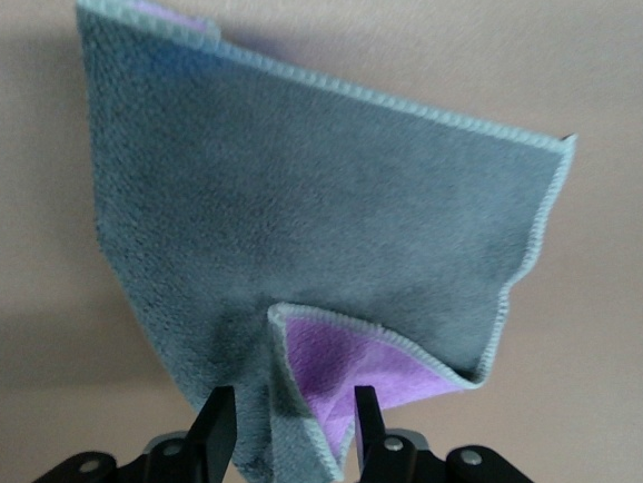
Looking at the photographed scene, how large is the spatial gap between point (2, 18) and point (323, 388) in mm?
167

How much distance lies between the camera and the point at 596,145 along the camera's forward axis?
0.18m

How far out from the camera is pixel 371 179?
168mm

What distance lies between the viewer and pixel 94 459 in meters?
0.11

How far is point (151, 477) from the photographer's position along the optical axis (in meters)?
0.10

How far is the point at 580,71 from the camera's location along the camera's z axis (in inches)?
6.46

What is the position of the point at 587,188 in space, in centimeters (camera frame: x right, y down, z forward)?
(11.6, -2.3, 18.5)

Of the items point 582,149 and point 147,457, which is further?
point 582,149

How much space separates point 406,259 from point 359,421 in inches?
2.94

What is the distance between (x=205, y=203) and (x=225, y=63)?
0.05m

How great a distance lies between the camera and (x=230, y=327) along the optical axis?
6.65 inches

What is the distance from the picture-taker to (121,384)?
19.6cm

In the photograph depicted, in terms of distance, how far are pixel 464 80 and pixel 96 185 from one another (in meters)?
0.14

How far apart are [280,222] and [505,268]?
10.3cm

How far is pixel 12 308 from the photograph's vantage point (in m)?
0.17

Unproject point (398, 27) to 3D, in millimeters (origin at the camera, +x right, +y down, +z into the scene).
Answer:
(27, -75, 151)

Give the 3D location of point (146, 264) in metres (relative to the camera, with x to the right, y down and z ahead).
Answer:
(-0.062, 0.008, 0.153)

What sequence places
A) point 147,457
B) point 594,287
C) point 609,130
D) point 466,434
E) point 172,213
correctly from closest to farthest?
point 147,457
point 172,213
point 609,130
point 594,287
point 466,434

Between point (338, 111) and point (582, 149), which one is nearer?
point (338, 111)

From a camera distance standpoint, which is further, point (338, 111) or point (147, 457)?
point (338, 111)

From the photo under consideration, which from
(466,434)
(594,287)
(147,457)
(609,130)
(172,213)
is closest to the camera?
(147,457)

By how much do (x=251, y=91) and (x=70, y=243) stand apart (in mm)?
92

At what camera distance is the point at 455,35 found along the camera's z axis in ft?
0.50
